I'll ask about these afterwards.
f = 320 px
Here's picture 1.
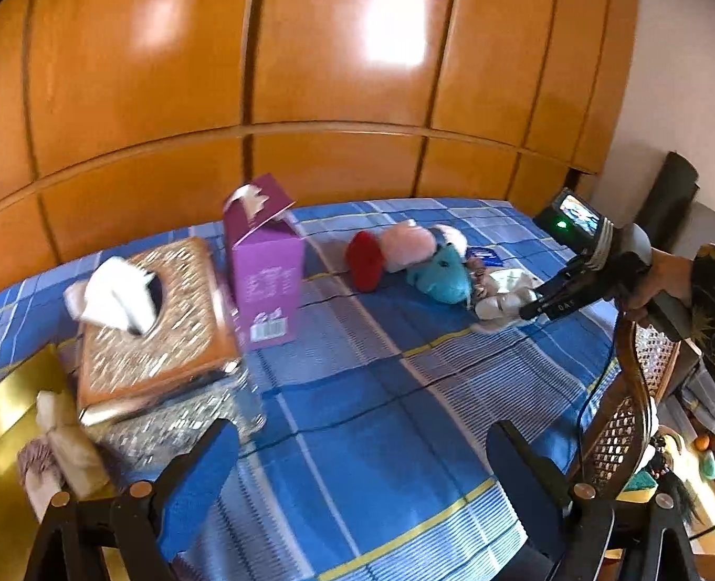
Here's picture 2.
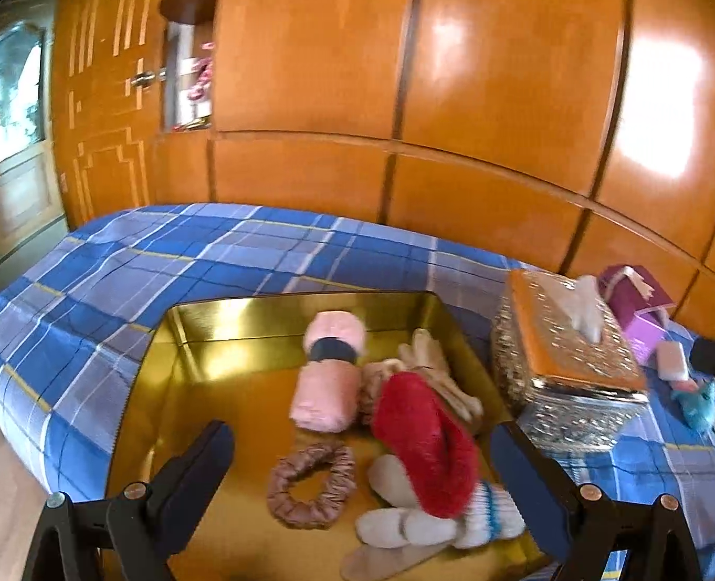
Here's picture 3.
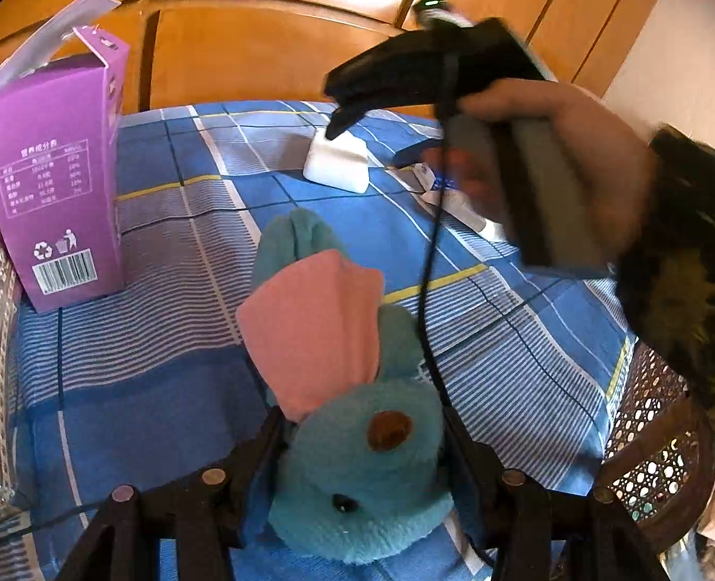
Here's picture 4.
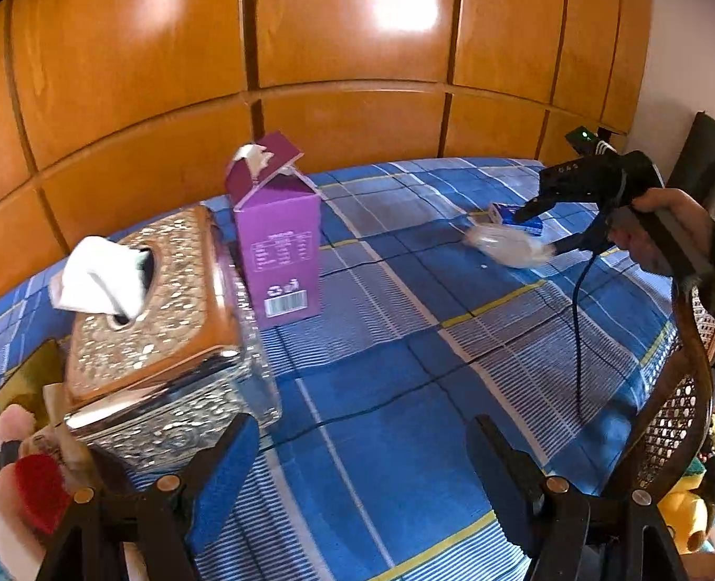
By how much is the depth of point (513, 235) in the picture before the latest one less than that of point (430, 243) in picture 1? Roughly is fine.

0.27 m

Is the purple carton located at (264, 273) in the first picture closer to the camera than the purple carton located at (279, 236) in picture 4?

nope

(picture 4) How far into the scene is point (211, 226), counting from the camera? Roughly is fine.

0.22 m

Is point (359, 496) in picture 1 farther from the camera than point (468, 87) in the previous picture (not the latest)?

yep

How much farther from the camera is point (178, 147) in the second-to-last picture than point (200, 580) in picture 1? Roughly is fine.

0.13 m

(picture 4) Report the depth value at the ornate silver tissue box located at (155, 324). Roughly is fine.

0.14 m

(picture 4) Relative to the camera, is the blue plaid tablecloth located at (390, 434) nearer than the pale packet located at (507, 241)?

yep

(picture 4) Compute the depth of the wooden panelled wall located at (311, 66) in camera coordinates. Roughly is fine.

0.44 m

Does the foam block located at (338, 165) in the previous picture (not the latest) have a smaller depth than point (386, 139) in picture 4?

yep

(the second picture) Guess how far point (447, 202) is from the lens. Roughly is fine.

0.57 m

